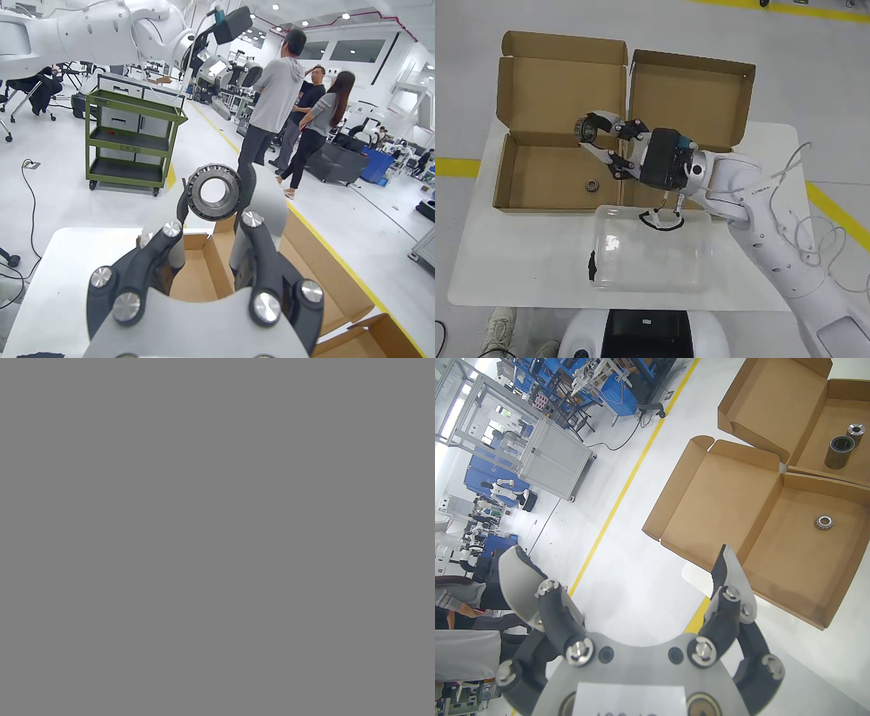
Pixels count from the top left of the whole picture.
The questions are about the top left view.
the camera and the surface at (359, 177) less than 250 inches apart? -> Yes.
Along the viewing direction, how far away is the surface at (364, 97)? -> Looks like 4868 millimeters.
